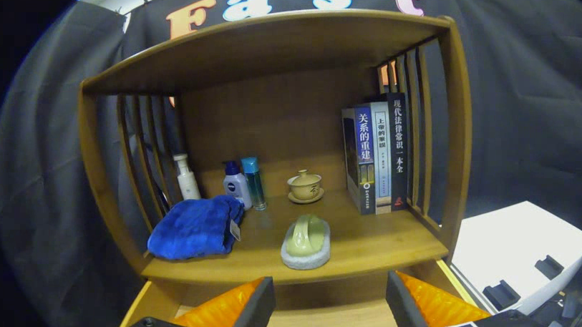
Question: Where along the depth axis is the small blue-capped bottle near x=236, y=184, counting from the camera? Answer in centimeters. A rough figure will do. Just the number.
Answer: 58

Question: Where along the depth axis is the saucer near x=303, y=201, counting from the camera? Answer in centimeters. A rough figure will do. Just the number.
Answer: 58

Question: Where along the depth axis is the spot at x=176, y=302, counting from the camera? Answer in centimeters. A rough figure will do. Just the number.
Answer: 37

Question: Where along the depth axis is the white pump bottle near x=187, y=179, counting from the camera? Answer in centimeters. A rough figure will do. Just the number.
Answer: 56

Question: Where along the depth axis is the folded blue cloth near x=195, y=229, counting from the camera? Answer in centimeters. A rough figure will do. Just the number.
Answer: 40

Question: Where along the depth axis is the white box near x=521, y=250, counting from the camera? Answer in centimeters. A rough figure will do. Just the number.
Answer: 33

